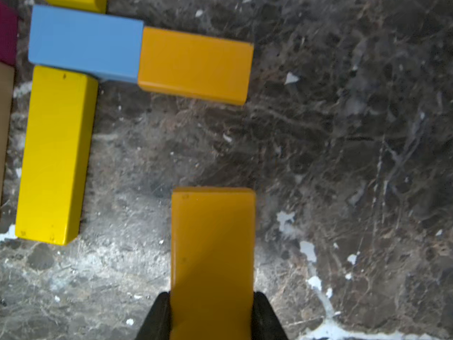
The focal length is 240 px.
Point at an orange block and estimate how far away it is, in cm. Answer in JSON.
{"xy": [197, 66], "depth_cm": 13.0}
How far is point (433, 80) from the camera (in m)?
0.145
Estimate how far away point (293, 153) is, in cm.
14.7
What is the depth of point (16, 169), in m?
0.148
